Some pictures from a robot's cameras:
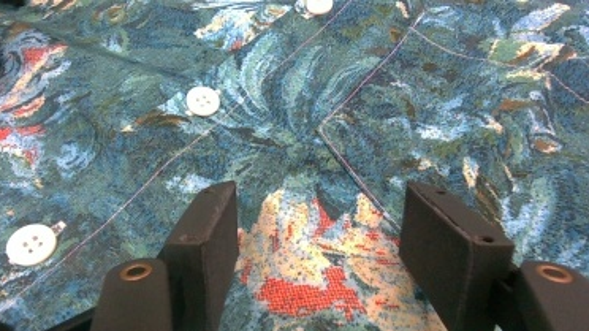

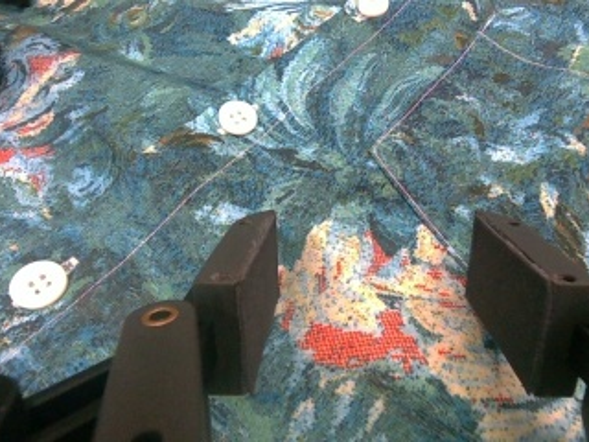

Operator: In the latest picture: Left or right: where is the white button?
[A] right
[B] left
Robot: B
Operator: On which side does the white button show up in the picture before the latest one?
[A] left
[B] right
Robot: A
